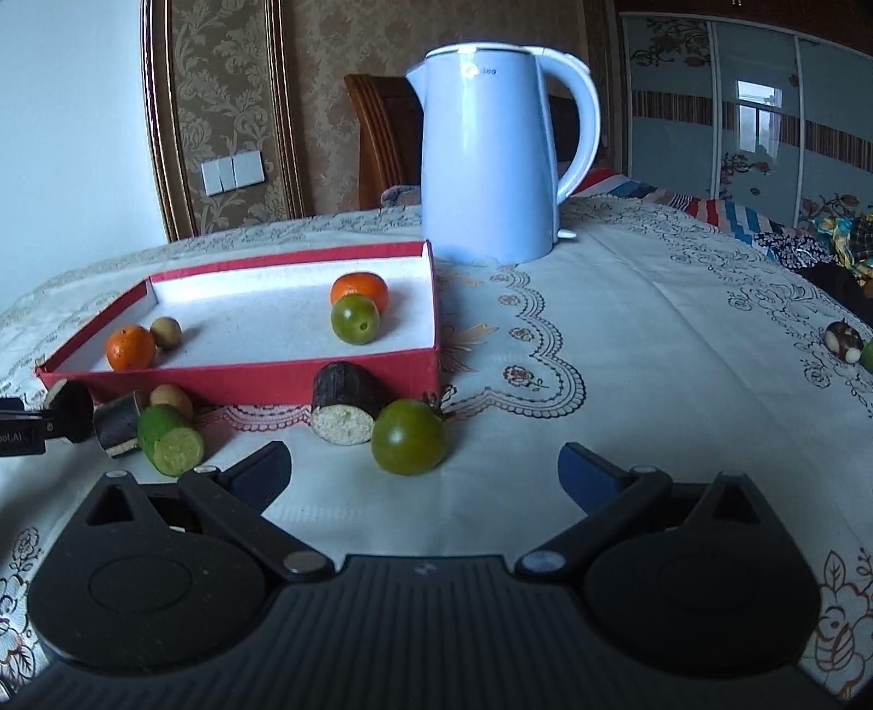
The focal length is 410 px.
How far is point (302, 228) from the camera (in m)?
0.607
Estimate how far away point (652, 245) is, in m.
0.446
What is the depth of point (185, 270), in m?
0.372
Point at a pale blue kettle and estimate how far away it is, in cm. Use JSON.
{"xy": [491, 163], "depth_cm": 36.8}
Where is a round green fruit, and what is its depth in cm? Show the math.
Pixel: (410, 437)
Edge pixels: (408, 398), (408, 476)
Size in pixels = 476 - 398 = 78 px
Actual size ~ 3.4 cm
Depth = focal length * actual size / size in pixels = 410 * 3.4 / 78 = 17.9 cm
